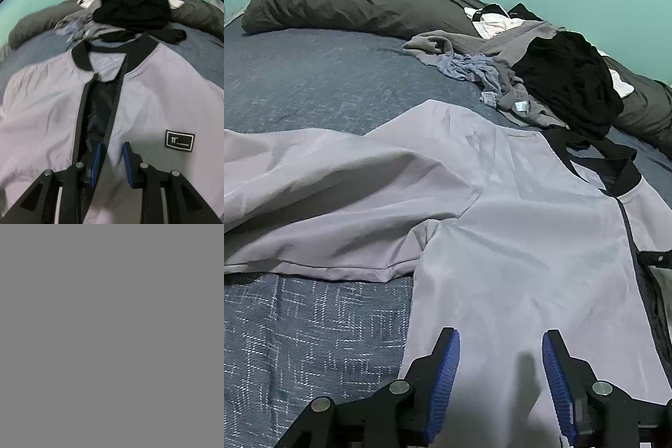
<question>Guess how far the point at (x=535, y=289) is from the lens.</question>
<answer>18.2 cm</answer>
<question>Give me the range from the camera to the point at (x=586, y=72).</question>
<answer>52.0 cm</answer>
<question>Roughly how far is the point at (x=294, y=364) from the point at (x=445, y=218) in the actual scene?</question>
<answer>13.2 cm</answer>
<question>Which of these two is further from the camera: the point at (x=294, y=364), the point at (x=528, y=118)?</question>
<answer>the point at (x=528, y=118)</answer>
